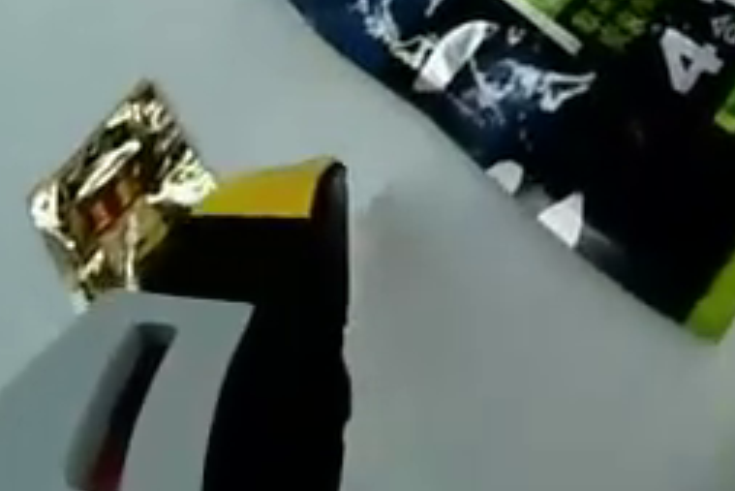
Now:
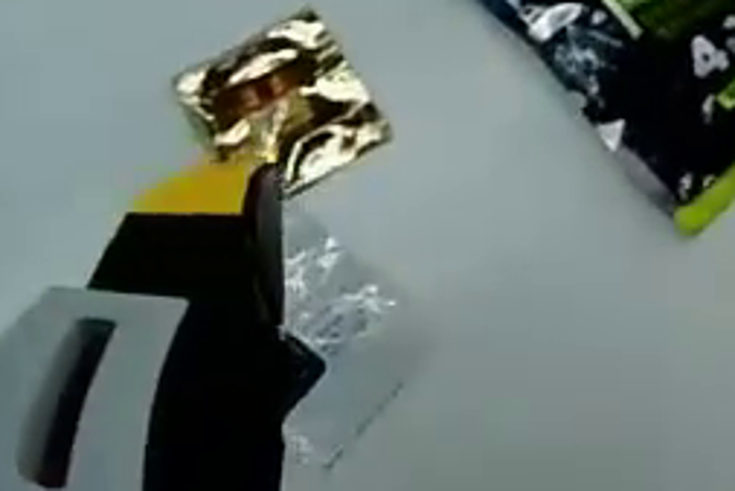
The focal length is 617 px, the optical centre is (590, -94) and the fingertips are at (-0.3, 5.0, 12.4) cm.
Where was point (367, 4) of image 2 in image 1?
[207, 69]
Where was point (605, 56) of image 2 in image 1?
[534, 94]
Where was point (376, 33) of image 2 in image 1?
[222, 111]
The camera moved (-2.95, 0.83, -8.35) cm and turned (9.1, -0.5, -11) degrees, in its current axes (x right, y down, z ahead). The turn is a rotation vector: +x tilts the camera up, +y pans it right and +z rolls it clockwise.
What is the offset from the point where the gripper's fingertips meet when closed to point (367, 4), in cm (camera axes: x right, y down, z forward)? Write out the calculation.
Match in image 1: (207, 69)
Lens distortion: too large to triangulate
Depth by eye ≈ 22.2 cm
Right of the camera ≈ -8.5 cm
Down from the camera ≈ 3.7 cm
From the fingertips = (right, down, depth) − fingertips = (-8.5, 3.7, 22.2) − (-0.3, 5.0, 12.4) = (-8.2, -1.3, 9.8) cm
Between the fingers? no
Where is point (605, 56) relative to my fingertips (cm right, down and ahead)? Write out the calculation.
Match in image 1: (534, 94)
Lens distortion: small
Without the rotation = (534, 94) rotated by (-9.1, 0.5, 11) degrees = (489, 192)
Shift in y = 192 − 56 = 136 px
Pixels from centre = 192 − (-94) = 286 px
Depth = (focal length × move down − pixels from centre × move ahead) / shift = (617 × 0.83 − 286 × (-8.35)) / 136 = (512.11 − (-2388.1)) / 136 = 2900.21 / 136 = 21.3 cm
Right of the camera = (x − centre x) × depth / focal length = (605 − 590) × 21.3 / 617 = 0.5 cm
Down from the camera = (y − centre y) × depth / focal length = (56 − (-94)) × 21.3 / 617 = 5.2 cm
From the fingertips = (right, down, depth) − fingertips = (0.5, 5.2, 21.3) − (-0.3, 5.0, 12.4) = (0.8, 0.2, 8.9) cm
Between the fingers? no
